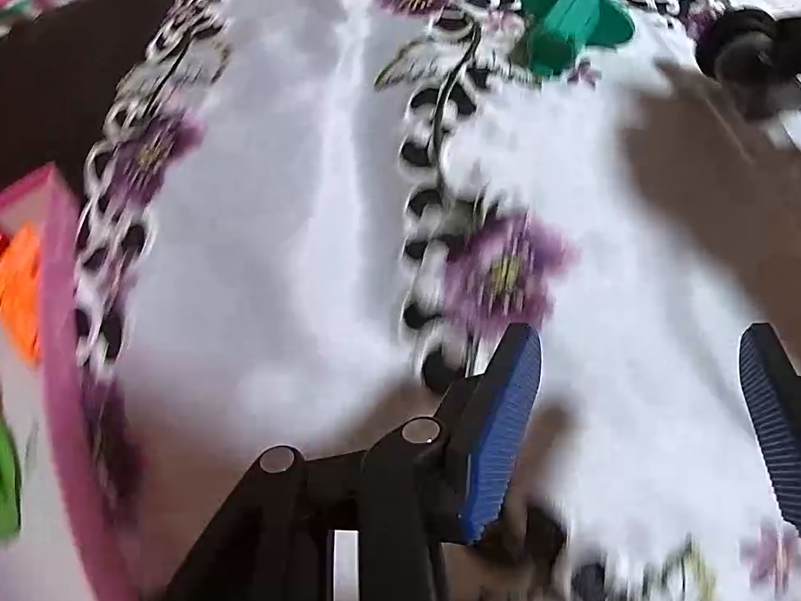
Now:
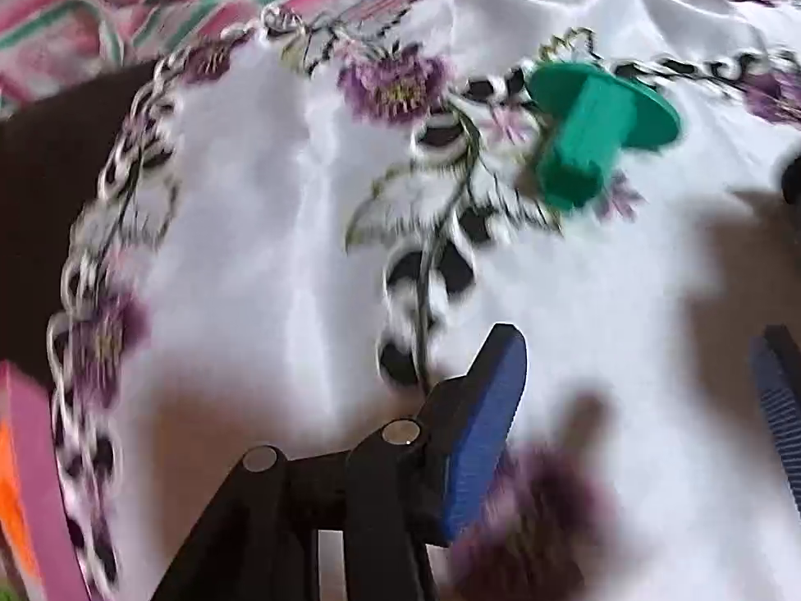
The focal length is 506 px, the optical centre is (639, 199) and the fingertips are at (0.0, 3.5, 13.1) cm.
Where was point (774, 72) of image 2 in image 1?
[710, 11]
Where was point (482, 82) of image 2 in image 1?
out of view
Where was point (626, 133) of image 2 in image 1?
[593, 27]
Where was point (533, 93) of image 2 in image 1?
[523, 0]
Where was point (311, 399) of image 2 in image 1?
[340, 179]
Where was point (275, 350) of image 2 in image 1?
[312, 149]
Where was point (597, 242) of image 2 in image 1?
[567, 97]
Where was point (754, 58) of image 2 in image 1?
[695, 1]
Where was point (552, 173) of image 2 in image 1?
[538, 44]
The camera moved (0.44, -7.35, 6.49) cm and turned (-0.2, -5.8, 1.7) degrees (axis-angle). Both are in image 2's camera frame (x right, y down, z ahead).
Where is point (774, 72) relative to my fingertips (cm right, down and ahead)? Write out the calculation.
In image 1: (710, 11)
Lens distortion: too large to triangulate
Depth ~ 31.4 cm
Right of the camera ~ 8.8 cm
Down from the camera ~ -8.3 cm
From the fingertips = (right, down, depth) - fingertips = (8.8, -8.3, 31.4) - (0.0, 3.5, 13.1) = (8.8, -11.8, 18.3) cm
Would the fingertips close on that exact spot? no
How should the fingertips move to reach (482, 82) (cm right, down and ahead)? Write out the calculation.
In image 1: out of view, so can't triangulate
Depth ~ 25.2 cm
Right of the camera ~ -8.2 cm
Down from the camera ~ -6.2 cm
From the fingertips = (right, down, depth) - fingertips = (-8.2, -6.2, 25.2) - (0.0, 3.5, 13.1) = (-8.2, -9.7, 12.1) cm
Would the fingertips close on that exact spot? no
